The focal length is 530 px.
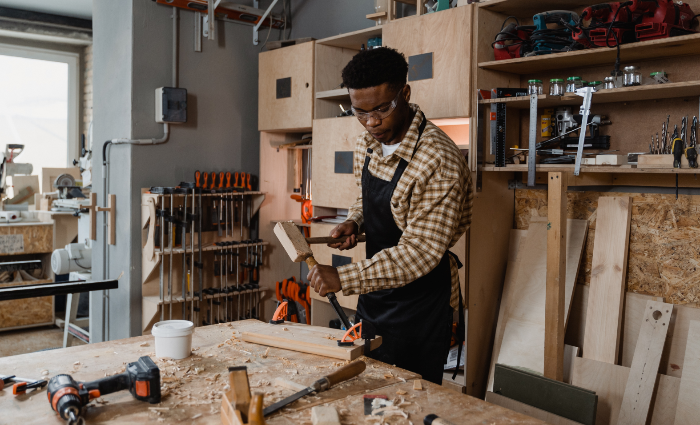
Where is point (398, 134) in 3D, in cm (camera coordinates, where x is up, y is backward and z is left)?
(27, -185, -17)

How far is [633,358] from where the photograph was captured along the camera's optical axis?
90.2 inches

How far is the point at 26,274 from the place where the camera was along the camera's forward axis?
5066 mm

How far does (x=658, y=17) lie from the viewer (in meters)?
2.05

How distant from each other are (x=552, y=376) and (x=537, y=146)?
1.02m

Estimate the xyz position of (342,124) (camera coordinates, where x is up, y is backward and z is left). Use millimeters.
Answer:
(525, -3184, 44)

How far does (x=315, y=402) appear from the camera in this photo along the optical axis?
4.06 ft

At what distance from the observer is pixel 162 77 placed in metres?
3.54

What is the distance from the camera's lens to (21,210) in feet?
18.1

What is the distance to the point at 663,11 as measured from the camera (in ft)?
6.68

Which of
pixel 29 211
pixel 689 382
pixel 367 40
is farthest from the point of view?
pixel 29 211

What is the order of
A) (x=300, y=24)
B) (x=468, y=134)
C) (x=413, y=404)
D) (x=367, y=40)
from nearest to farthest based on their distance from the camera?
(x=413, y=404) < (x=468, y=134) < (x=367, y=40) < (x=300, y=24)

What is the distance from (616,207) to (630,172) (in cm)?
28

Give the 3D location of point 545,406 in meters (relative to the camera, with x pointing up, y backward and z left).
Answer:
(-0.80, -2.20, -0.81)

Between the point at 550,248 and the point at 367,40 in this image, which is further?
the point at 367,40

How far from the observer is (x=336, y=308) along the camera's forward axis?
5.20ft

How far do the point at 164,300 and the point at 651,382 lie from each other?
270 centimetres

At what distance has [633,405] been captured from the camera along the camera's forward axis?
2.22 m

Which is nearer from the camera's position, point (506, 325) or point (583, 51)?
point (583, 51)

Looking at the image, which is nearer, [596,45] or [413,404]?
[413,404]

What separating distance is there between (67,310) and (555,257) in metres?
3.61

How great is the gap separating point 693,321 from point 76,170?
20.1ft

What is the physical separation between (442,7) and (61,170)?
4780mm
